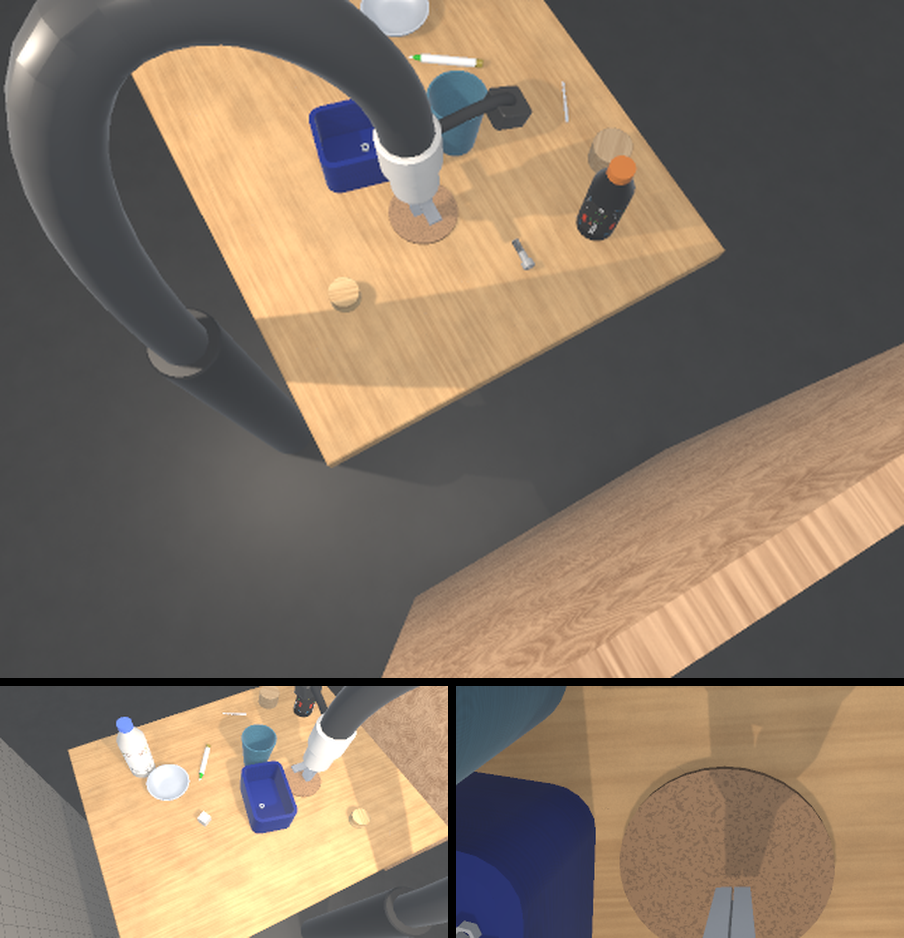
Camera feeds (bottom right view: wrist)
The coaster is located 1 inch from the end effector's fingertips.
